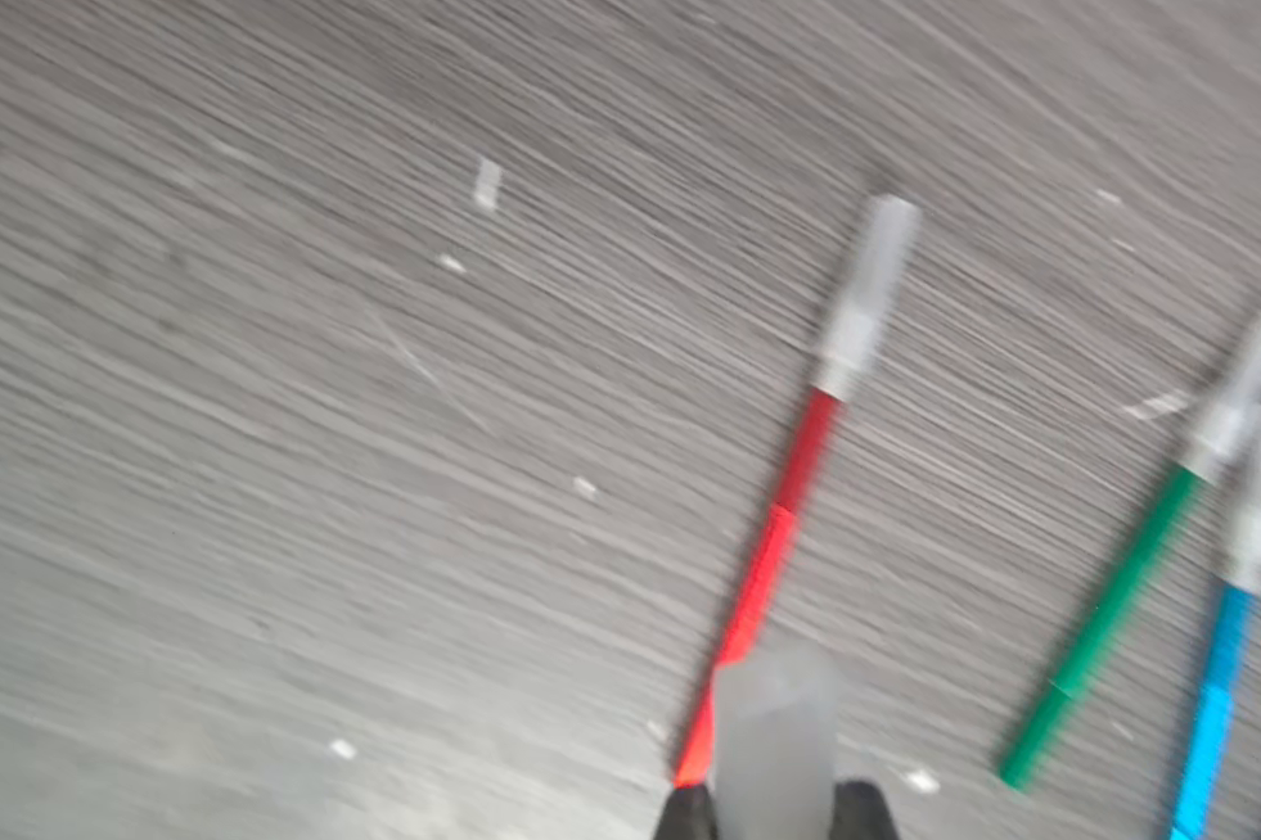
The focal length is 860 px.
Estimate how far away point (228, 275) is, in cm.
17.7
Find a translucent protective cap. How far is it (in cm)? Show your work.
Pixel: (859, 315)
Opposite edges: (829, 394), (903, 199)
Size in pixels = sqrt((903 - 829)**2 + (394 - 199)**2) = 209 px
True size ~ 4.8 cm
Depth = focal length * true size / size in pixels = 860 * 4.8 / 209 = 19.8 cm
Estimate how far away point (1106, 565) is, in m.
0.238
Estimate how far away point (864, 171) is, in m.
0.215
